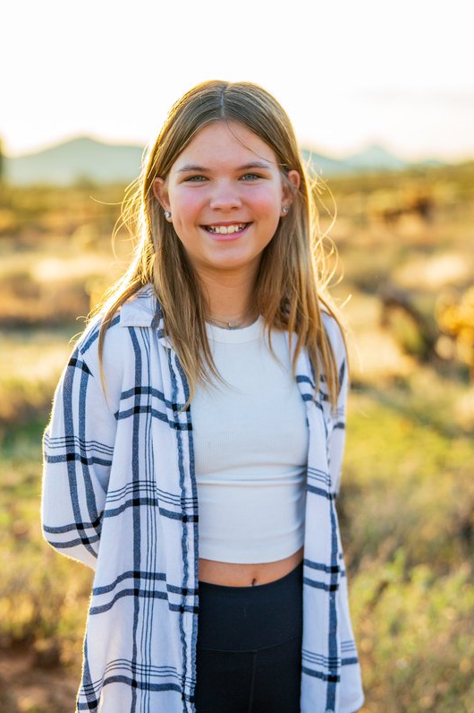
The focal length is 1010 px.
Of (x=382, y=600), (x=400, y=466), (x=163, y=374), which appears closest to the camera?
(x=163, y=374)

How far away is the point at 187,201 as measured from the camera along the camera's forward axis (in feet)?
6.44

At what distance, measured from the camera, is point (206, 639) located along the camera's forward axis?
1879 mm

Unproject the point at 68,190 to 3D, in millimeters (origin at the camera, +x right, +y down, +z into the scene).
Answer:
(-9358, -9202, 56132)

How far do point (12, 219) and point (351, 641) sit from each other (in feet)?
112

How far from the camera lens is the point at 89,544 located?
200 centimetres

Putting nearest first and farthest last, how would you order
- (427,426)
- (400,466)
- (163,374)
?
(163,374), (400,466), (427,426)

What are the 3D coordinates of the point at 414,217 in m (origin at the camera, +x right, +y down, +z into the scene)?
(4.29, -3.36, 24.79)

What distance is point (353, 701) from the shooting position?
205 cm

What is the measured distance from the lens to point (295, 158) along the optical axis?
212 centimetres

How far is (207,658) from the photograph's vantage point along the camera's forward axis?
188 cm

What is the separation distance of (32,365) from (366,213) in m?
18.9

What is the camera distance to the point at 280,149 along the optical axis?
2.06 m

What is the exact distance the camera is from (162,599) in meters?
1.87

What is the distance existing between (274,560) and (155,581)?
0.24 meters

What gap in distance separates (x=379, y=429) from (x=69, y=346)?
4.37 m

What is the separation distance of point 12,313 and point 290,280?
12.6 metres

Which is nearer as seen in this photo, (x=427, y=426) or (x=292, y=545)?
(x=292, y=545)

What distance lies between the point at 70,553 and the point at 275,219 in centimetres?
79

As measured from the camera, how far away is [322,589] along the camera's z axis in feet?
6.55

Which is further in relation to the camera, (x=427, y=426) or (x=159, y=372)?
(x=427, y=426)

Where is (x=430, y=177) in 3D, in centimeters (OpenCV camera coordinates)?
(974, -897, 5174)

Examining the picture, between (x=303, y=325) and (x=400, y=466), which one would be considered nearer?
(x=303, y=325)
